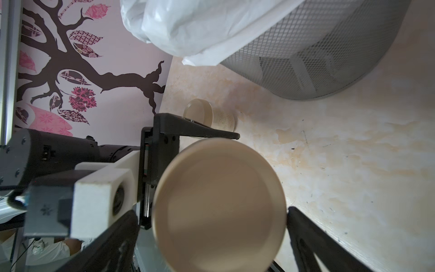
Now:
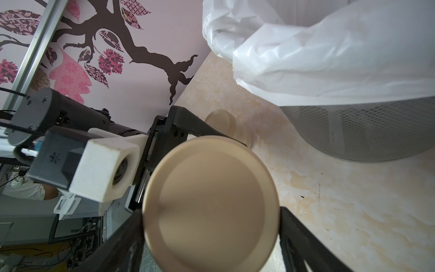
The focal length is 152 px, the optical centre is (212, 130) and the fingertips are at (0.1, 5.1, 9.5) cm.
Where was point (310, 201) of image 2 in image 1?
[300, 149]
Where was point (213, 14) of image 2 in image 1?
[125, 5]
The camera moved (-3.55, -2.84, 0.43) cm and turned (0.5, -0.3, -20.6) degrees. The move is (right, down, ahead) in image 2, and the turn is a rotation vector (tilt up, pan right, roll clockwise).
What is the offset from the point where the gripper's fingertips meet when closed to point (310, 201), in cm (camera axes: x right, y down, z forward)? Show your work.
In image 1: (300, 149)
Lens distortion: small
Without the rotation = (300, 149) rotated by (-0.5, 0.3, 20.6) degrees = (289, 180)
Disparity in x = 289 - 310 = -21 px
Pixels from centre = 289 - 212 = 77 px
Depth = (focal length * move right - pixels from centre * move ahead) / disparity = (152 * (-3.55) - 77 * 0.43) / (-21) = (-539.6 - 33.11) / (-21) = -572.71 / (-21) = 27.3 cm
Right of the camera ~ 17.6 cm
Down from the camera ~ 11.8 cm
From the fingertips = (right, down, depth) - fingertips = (17.6, 11.8, 27.3) - (0.1, 5.1, 9.5) = (17.5, 6.7, 17.8) cm
Between the fingers? no
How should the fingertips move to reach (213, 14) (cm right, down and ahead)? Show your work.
In image 1: (125, 5)
Lens distortion: small
Without the rotation = (125, 5) rotated by (-0.5, 0.3, 20.6) degrees = (175, -15)
Disparity in x = 175 - 213 = -38 px
Pixels from centre = 175 - 212 = -37 px
Depth = (focal length * move right - pixels from centre * move ahead) / disparity = (152 * (-3.55) - (-37) * 0.43) / (-38) = (-539.6 - (-15.91)) / (-38) = -523.69 / (-38) = 13.8 cm
Right of the camera ~ 0.1 cm
Down from the camera ~ -9.9 cm
From the fingertips = (right, down, depth) - fingertips = (0.1, -9.9, 13.8) - (0.1, 5.1, 9.5) = (0.0, -15.0, 4.3) cm
Between the fingers? no
